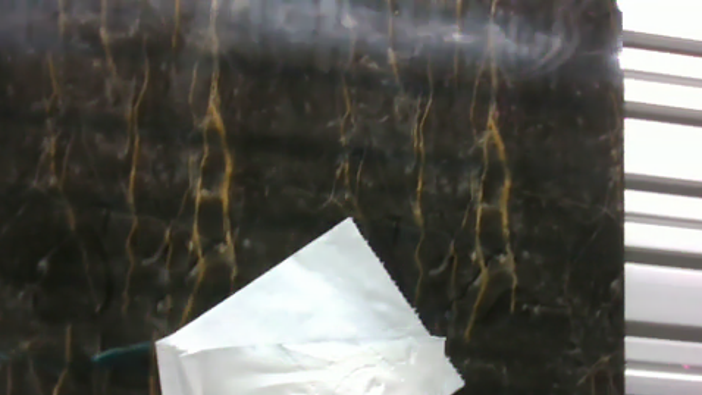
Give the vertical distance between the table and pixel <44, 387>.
About 0 millimetres.
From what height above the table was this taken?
About 329 millimetres.
